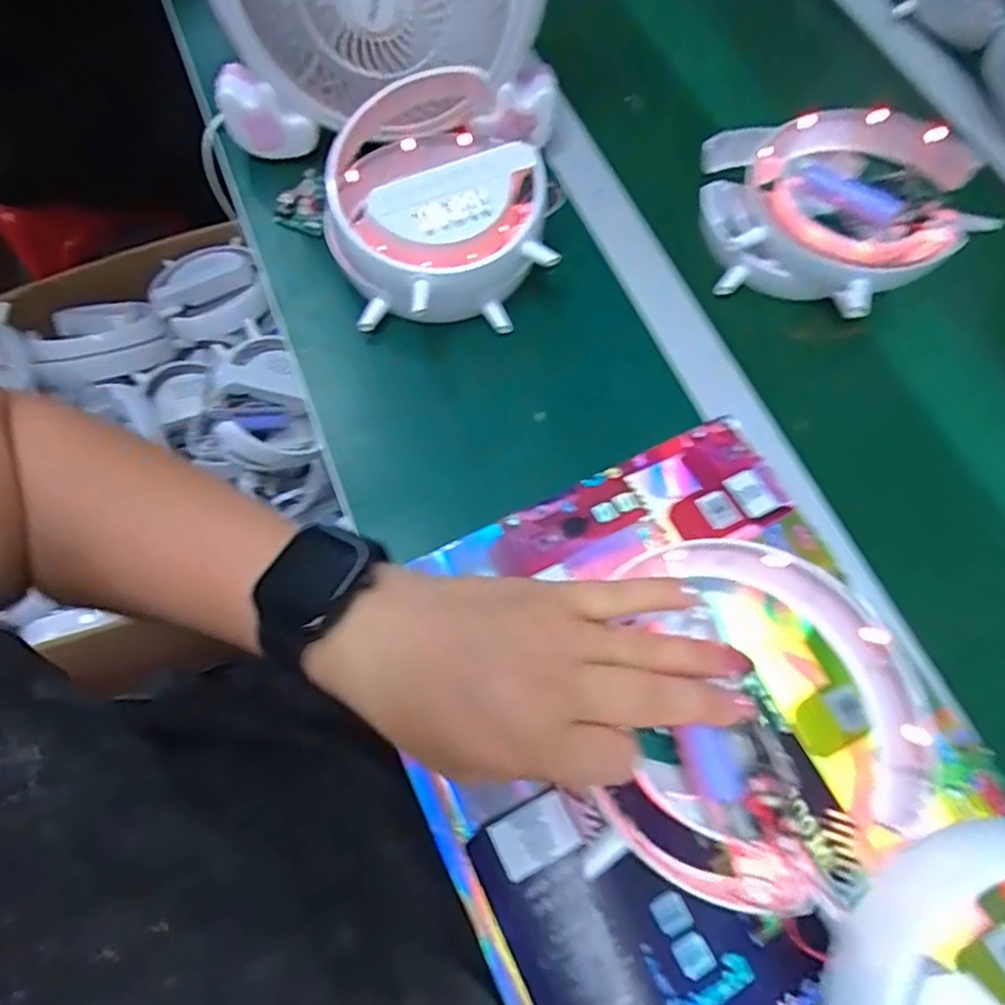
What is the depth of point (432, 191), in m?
0.43
